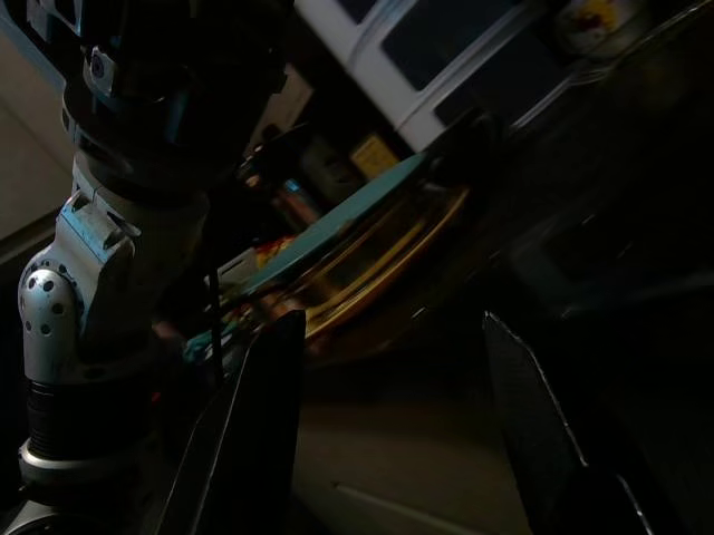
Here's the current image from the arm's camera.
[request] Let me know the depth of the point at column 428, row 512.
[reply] Looks like 17.6 inches.
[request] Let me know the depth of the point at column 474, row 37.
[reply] Looks like 22.4 inches.
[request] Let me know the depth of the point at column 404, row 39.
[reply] Looks like 22.9 inches.
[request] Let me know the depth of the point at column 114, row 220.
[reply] Looks like 7.5 inches.
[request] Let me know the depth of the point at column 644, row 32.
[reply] Looks like 21.6 inches.
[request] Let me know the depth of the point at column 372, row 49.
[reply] Looks like 23.7 inches.
